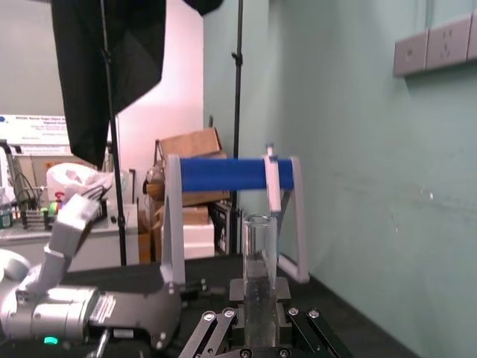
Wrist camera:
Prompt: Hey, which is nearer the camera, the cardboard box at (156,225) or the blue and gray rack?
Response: the blue and gray rack

